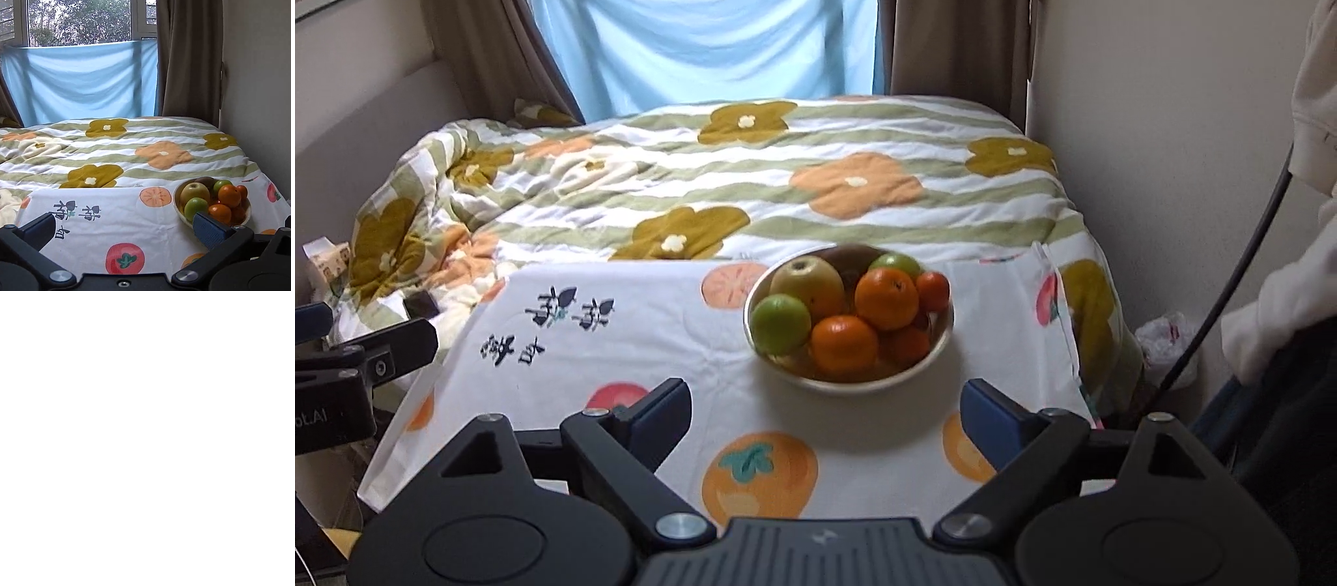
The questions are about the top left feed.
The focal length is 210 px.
(1) What's the camera's distance to the flowered quilt near (128,154)? (in metres) No need to be exact.
Solution: Roughly 1.10 m.
(2) Give me the depth of the printed cloth near (99,225). (in metres) No need to be exact.
Solution: Approximately 0.45 m.
(3) What's the additional depth of pixel (170,189) compared with the bowl near (176,199)? (in metres) No need to be exact.
Solution: 0.09 m behind.
(4) Find the depth of pixel (131,79). (in metres) No need to be exact.
Solution: Somewhere near 1.72 m.
(5) Say which is nearer to the lens: pixel (265,116) or pixel (63,263).
Solution: The nearer one is pixel (63,263).
(6) From the camera, how far is pixel (278,68)? (in metres) No need to be exact.
Solution: Pixel (278,68) sits about 0.96 m away.
(7) Would pixel (290,234) be farther from the viewpoint than pixel (102,22)? Write 1 for yes and 0 for no.
Solution: 0
